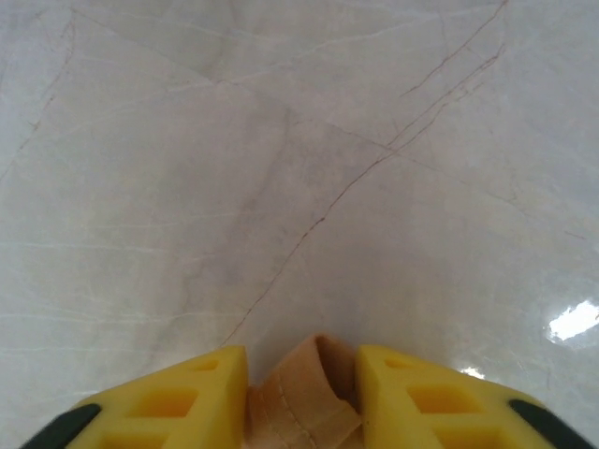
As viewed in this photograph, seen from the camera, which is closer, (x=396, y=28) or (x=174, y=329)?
(x=396, y=28)

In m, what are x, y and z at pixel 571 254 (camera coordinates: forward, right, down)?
(0.082, 0.063, 0.007)

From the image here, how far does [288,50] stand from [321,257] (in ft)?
0.161

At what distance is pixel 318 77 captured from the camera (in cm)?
8.4

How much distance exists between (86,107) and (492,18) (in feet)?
0.320

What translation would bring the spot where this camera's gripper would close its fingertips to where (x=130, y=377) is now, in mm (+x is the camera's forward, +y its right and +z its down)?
(12, -49, 9)

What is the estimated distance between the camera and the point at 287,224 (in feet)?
0.298

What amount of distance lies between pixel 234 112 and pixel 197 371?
5.9cm

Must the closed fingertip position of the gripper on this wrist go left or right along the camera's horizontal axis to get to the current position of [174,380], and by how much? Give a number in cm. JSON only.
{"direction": "left", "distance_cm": 2.5}

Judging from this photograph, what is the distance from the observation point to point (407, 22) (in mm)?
79

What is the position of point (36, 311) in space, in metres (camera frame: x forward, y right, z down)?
(0.106, -0.075, 0.025)

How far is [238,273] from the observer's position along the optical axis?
9.5 cm

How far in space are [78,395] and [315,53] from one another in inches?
4.57

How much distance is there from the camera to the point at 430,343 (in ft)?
0.297

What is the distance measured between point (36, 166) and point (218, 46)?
5.9cm

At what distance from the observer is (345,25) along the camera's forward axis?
0.081m

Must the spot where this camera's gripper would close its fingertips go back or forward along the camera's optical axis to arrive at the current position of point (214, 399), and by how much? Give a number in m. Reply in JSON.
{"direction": "back", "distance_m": 0.029}

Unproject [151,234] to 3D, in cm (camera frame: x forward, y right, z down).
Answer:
(9.6, -3.8, 0.2)

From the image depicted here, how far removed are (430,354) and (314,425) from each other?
0.111 ft

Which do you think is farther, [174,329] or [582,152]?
[174,329]

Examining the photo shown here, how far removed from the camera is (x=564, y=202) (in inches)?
3.19

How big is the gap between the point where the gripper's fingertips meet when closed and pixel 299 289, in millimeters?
19

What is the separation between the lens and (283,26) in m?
0.083

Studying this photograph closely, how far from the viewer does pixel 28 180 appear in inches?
3.90
